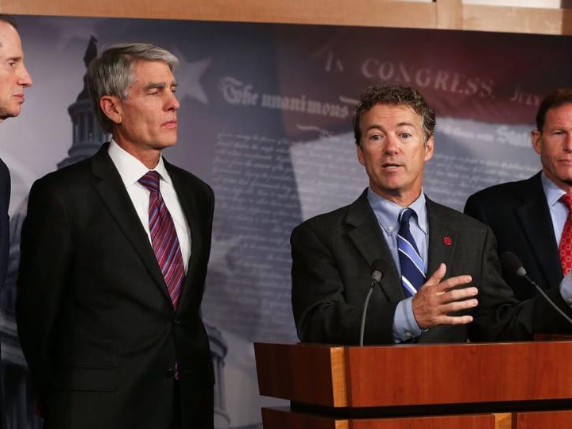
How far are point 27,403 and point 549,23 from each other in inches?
126

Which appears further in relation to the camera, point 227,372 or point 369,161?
point 227,372

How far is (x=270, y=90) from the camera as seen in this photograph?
5097 millimetres

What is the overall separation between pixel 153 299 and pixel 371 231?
73 cm

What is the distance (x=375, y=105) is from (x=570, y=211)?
42.3 inches

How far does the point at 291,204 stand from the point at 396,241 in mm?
1647

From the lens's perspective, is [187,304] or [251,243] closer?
[187,304]

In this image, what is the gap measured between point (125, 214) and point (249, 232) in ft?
5.03

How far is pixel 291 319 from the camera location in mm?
5072

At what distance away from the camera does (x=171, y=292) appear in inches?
138

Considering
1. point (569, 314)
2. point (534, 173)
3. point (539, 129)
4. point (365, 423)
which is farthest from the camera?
point (534, 173)

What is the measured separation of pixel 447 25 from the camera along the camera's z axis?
548 cm

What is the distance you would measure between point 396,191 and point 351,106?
5.70 feet

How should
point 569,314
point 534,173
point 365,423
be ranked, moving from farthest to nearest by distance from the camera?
point 534,173
point 569,314
point 365,423

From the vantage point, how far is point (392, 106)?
3.55 m

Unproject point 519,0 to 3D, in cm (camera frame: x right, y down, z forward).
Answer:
(124, -114, 574)

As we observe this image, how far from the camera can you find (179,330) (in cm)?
349

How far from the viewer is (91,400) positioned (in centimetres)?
339

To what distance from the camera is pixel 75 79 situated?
4837 mm

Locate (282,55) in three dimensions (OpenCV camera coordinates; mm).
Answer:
(-17, -759, 5122)

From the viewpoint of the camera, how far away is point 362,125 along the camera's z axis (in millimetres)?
3600

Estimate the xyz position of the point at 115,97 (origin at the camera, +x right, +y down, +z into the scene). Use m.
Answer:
(-0.60, -0.41, 3.78)

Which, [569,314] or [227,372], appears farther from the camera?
[227,372]
